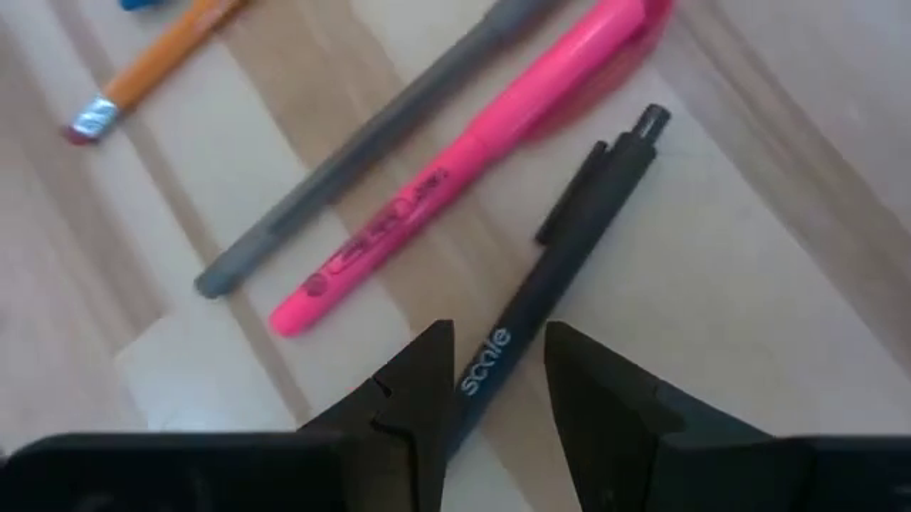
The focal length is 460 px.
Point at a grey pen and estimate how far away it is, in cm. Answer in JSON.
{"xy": [356, 150], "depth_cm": 13.0}
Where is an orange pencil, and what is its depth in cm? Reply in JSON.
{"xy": [150, 71], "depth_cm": 14.2}
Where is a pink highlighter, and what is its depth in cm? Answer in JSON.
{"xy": [470, 179], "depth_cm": 12.1}
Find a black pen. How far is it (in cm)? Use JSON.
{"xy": [548, 307], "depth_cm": 11.3}
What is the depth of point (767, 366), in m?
0.108
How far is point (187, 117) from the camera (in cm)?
14.3
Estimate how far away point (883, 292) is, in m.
0.104
